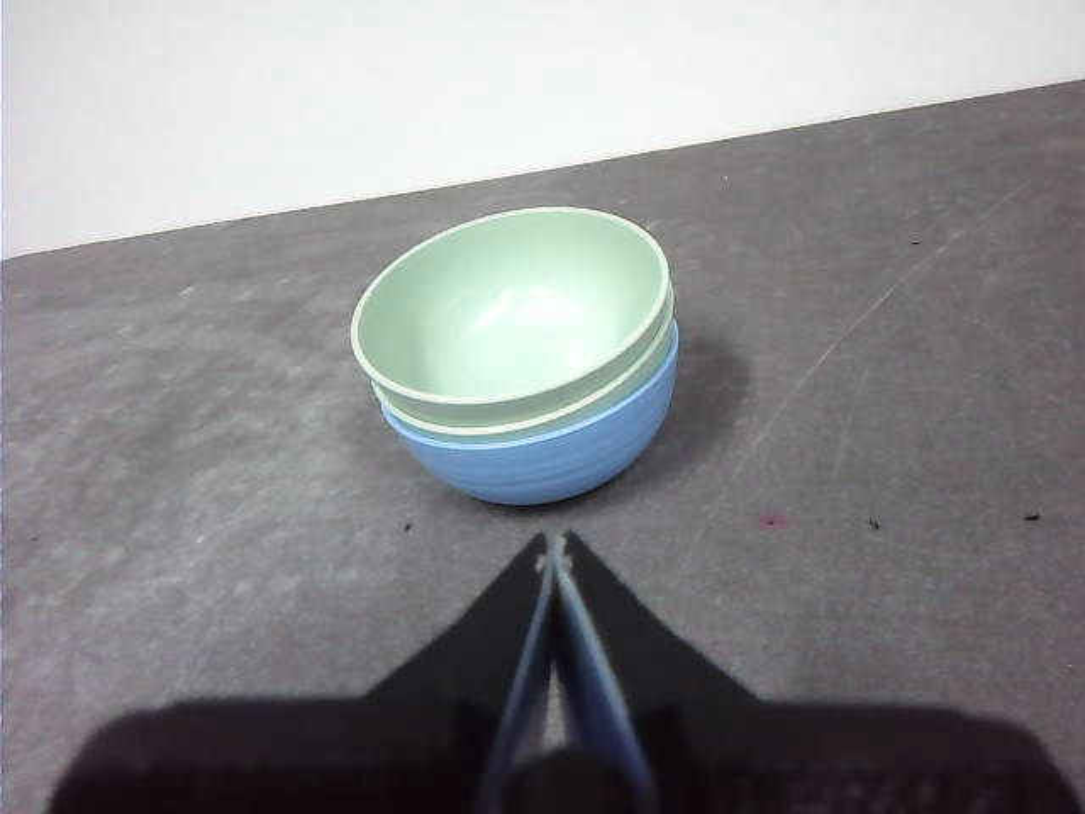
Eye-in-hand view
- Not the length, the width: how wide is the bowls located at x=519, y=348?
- It's about 12.3 cm across.
